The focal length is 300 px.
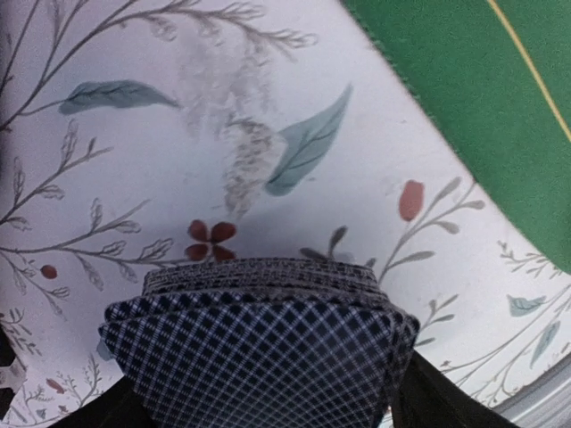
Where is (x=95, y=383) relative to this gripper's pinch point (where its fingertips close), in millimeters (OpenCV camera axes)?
(-84, 26, 9)

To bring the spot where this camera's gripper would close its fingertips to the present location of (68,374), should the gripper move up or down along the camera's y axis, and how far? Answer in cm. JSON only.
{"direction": "down", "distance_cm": 2.4}

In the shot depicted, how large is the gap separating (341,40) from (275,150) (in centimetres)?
3.0

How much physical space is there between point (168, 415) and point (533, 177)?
128 millimetres

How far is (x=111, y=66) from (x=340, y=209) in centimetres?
6.8

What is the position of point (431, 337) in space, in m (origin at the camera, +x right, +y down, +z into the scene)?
(0.053, 0.046, 0.094)

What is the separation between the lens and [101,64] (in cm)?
6.1

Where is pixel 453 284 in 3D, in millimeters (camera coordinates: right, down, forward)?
(55, 24, 86)

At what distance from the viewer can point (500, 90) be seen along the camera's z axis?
0.06 m

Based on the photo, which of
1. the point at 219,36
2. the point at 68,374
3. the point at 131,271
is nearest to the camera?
the point at 219,36

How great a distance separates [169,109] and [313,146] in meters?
0.04

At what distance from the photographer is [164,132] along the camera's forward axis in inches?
2.67

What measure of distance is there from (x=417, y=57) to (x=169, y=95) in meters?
0.06

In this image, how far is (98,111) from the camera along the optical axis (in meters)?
0.07

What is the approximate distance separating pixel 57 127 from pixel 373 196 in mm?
87

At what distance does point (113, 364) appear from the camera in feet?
0.32

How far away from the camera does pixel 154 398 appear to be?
63 mm

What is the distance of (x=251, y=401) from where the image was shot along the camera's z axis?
0.208 feet

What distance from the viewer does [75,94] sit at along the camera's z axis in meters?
0.06

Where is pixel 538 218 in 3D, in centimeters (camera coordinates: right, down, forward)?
(8.6, 0.3, 7.7)

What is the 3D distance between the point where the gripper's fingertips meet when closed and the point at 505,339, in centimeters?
9.6

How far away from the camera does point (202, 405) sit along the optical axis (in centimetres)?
6.4

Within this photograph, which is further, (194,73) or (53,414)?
(53,414)

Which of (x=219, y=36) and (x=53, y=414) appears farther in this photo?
(x=53, y=414)

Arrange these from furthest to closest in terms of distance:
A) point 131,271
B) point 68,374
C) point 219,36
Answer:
point 68,374 → point 131,271 → point 219,36

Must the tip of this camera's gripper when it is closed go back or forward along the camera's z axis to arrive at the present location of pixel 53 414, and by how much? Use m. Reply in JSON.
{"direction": "forward", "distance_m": 0.025}

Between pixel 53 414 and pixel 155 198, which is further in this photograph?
pixel 53 414
